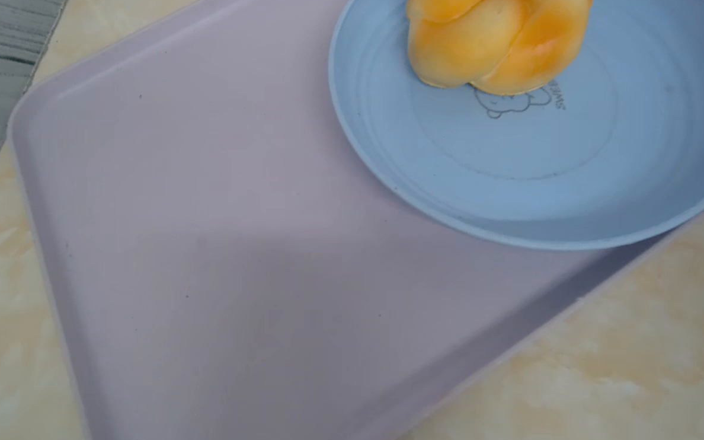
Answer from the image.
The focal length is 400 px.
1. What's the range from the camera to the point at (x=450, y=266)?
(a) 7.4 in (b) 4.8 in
(a) 7.4 in
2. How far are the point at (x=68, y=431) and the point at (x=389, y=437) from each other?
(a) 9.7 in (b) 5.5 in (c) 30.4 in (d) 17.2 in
(b) 5.5 in
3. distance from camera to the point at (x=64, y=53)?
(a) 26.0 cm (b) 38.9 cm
(a) 26.0 cm
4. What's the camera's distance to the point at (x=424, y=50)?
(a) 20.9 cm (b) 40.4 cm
(a) 20.9 cm
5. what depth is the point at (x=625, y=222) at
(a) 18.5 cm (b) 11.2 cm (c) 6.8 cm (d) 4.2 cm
(a) 18.5 cm
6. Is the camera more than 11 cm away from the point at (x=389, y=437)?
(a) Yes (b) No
(a) Yes
